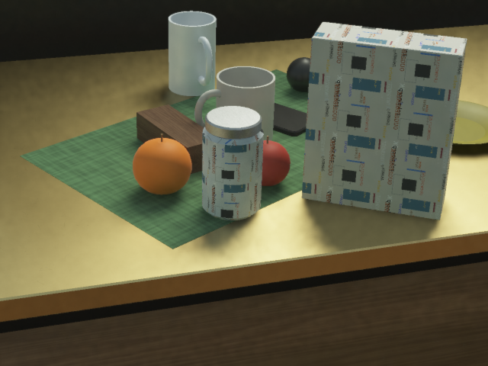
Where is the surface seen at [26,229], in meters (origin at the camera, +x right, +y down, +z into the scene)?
(-0.254, 0.054, 1.158)

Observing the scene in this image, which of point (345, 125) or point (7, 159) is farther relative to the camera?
point (7, 159)

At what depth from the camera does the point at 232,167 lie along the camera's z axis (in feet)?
3.767

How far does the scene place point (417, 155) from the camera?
1.172 metres

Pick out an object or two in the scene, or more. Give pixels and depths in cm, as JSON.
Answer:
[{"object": "ball", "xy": [299, 74], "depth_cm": 151.3}, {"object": "mug", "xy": [191, 52], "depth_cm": 148.8}]

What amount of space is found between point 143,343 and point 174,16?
75.2cm

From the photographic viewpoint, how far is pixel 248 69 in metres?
1.389

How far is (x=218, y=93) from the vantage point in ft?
4.392

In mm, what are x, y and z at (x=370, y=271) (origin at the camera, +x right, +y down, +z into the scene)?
(283, 196, 2213)

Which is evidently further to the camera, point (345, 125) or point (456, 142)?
point (456, 142)

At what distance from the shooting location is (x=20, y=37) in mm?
1739

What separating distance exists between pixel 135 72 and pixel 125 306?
638 millimetres

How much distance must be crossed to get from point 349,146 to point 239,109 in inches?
5.48

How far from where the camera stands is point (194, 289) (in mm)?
1097

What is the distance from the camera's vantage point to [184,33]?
147.4 centimetres

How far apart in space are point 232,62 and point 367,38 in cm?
53.3

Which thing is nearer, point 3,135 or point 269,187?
point 269,187

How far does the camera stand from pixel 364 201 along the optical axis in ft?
3.999
